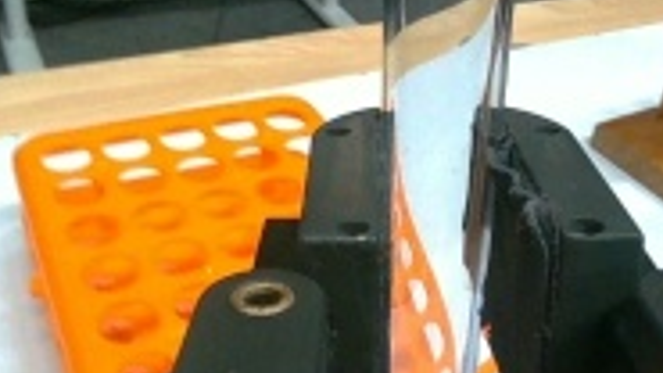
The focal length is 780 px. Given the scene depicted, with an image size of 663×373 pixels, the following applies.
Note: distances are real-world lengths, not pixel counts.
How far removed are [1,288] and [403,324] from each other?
0.257m

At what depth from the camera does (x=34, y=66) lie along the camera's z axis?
5.353 feet

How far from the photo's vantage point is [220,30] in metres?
1.901

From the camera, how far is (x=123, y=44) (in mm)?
1793

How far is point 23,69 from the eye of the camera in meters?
1.616

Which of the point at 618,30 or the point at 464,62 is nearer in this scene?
the point at 464,62

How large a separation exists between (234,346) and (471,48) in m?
0.034

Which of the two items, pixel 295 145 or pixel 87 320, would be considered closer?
pixel 87 320

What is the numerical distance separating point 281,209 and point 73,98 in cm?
22.7

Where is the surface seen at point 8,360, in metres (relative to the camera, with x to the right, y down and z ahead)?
(-0.112, 0.061, 0.279)

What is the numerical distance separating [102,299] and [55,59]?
159.4 centimetres

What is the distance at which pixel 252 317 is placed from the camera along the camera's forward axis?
7.0cm

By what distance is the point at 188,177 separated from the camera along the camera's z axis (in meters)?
0.298

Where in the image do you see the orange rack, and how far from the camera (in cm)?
(173,206), 28.2 cm

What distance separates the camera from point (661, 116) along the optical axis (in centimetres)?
43.2

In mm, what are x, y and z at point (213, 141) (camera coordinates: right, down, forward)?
(-47, -18, 316)

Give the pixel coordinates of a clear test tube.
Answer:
(446, 80)

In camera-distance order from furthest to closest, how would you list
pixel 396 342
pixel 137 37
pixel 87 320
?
1. pixel 137 37
2. pixel 87 320
3. pixel 396 342

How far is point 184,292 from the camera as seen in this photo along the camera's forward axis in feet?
0.810
